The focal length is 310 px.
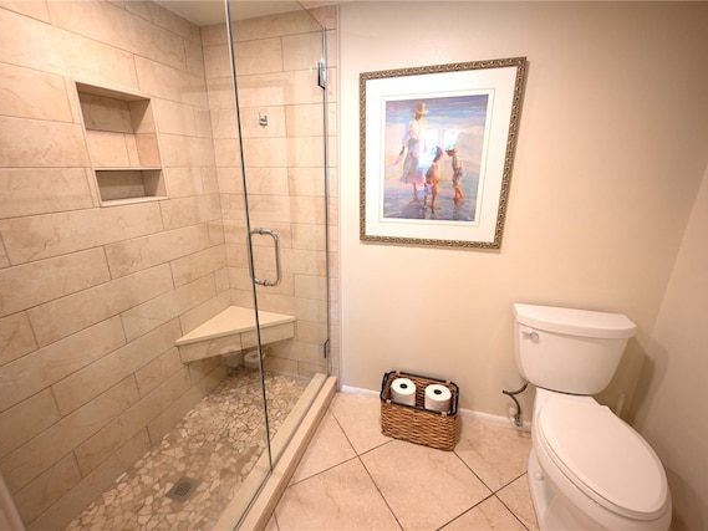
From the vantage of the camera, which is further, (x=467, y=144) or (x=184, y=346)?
(x=184, y=346)

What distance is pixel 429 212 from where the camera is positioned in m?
1.59

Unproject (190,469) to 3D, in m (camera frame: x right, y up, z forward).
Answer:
(-0.83, -1.04, 1.54)

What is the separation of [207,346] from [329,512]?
1.13 metres

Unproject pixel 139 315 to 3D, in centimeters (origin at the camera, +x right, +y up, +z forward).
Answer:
(-111, -26, 156)

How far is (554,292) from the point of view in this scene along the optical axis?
5.05 ft

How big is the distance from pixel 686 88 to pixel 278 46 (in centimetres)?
179

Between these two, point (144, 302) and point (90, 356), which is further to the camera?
point (144, 302)

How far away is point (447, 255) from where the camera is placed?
1642 mm

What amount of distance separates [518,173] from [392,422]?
1.44 meters

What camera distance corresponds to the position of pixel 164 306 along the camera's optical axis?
1708 mm

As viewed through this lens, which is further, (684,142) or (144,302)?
(144,302)

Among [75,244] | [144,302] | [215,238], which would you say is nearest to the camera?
[75,244]

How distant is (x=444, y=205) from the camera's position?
156cm

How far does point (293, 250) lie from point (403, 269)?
669 mm

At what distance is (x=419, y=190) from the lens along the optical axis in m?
1.57

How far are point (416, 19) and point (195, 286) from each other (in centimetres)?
185

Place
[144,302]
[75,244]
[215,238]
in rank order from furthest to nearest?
[215,238] → [144,302] → [75,244]

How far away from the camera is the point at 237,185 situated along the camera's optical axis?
188cm

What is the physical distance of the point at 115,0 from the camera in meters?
1.33

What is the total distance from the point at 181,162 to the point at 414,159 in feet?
4.29

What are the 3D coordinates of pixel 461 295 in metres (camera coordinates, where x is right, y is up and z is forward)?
(0.58, -0.16, 1.68)

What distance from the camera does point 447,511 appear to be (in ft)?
4.49
